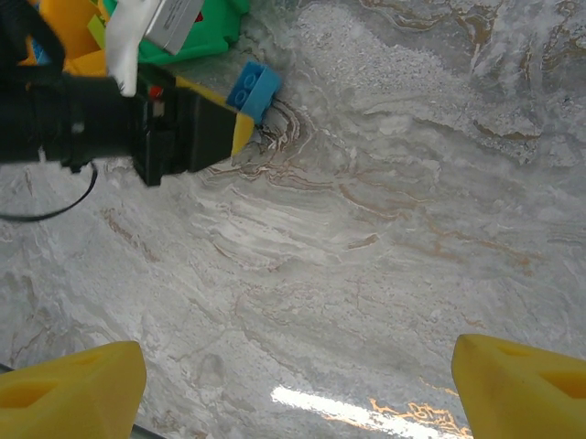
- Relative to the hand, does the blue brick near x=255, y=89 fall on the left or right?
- Left.
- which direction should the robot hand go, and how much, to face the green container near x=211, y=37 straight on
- Left: 76 millimeters, up: 85 millimeters.
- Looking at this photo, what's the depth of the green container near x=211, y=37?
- 326 millimeters.
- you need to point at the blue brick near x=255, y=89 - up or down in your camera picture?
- Up.
